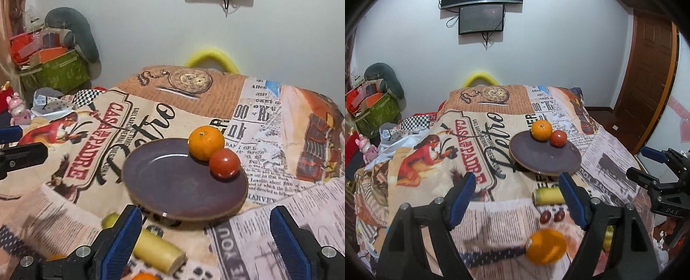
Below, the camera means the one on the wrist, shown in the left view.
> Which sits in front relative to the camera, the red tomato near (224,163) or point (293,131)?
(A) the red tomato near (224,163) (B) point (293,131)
(A)
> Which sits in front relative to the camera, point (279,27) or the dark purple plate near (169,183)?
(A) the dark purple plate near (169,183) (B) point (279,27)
(A)
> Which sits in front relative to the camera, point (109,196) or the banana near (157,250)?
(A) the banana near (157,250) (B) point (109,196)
(A)
